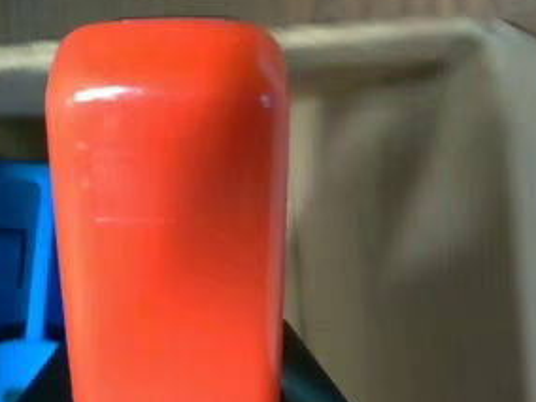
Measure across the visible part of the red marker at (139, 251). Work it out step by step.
Actual span ≈ 1.9 cm
Edges: (61, 251), (282, 251)
Apparent span = 282 − 61 = 221 px
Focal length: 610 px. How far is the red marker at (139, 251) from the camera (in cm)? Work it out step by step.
Depth = focal length × actual span / apparent span = 610 × 1.9 / 221 = 5.2 cm
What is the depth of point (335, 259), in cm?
19.0
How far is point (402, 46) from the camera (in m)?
0.098
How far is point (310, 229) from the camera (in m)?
0.196
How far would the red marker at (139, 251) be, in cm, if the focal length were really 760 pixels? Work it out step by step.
Depth = focal length × actual span / apparent span = 760 × 1.9 / 221 = 6.5 cm
